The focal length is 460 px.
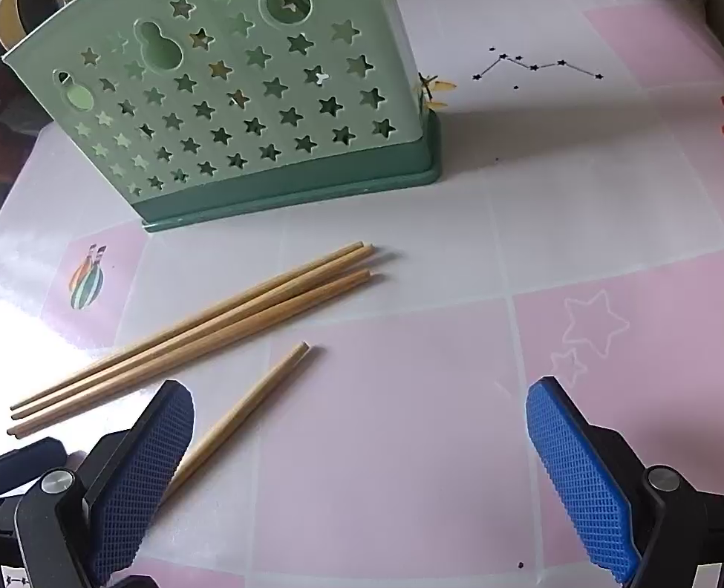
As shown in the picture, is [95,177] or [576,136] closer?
[576,136]

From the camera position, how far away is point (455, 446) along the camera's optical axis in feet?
0.459

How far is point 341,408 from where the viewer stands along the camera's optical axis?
0.525ft

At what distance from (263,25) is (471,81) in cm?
13.6

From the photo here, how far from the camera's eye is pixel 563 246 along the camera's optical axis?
0.164 meters

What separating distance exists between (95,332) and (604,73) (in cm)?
31.9

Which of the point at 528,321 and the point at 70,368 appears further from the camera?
the point at 70,368

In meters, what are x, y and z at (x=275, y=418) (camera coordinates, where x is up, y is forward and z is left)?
(-0.047, 0.166, 0.033)

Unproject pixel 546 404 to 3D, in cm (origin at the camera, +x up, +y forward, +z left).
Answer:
(-2.8, 10.4, -4.5)

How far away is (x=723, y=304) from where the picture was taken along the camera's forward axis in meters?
0.127

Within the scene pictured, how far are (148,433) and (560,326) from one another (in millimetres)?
132

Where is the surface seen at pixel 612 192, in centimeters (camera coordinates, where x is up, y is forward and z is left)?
(4.1, 16.7, -10.5)

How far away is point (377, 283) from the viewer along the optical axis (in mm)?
184

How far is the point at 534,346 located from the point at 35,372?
276 millimetres

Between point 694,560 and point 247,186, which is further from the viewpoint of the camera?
point 247,186

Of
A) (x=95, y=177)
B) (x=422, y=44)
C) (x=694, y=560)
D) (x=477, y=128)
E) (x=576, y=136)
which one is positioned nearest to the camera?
(x=694, y=560)

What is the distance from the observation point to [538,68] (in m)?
0.222

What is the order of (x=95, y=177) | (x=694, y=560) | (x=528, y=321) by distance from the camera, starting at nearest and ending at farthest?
(x=694, y=560)
(x=528, y=321)
(x=95, y=177)

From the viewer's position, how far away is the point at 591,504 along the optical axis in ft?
0.247

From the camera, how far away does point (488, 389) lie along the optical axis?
0.146m

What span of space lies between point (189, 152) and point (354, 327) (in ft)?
0.390

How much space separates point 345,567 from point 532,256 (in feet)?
0.428

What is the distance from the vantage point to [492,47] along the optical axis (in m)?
0.245
